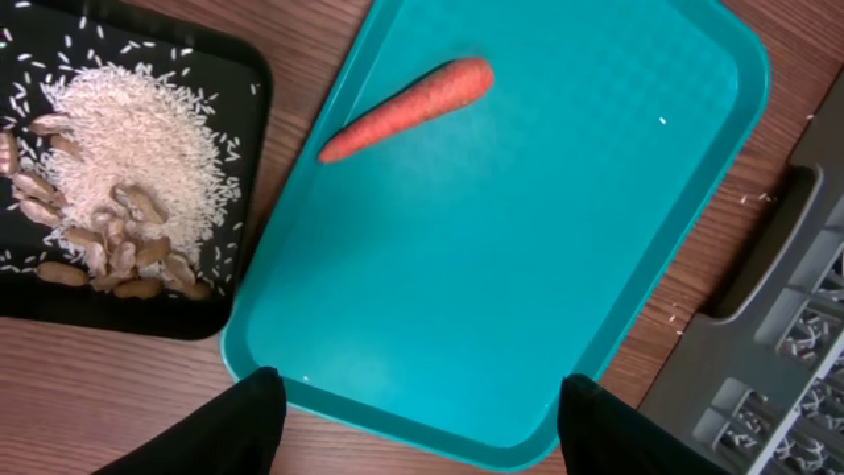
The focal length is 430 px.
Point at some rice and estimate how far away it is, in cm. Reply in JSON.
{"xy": [156, 153], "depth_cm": 26.5}
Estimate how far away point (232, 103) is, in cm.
27.5
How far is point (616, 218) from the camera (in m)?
0.353
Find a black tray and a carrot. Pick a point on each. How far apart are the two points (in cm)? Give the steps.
Black tray: pixel (227, 63), depth ≈ 26.8 cm
Carrot: pixel (458, 83), depth ≈ 27.5 cm
Gap in the image plane ≈ 14.6 cm
Depth gap = 27.5 − 26.8 = 0.7 cm
Total distance = √(gap in the image plane² + depth gap²) = √(14.6² + 0.7²) = 14.6 cm
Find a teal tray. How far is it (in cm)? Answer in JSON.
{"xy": [467, 250], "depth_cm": 33.4}
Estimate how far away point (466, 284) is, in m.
0.341
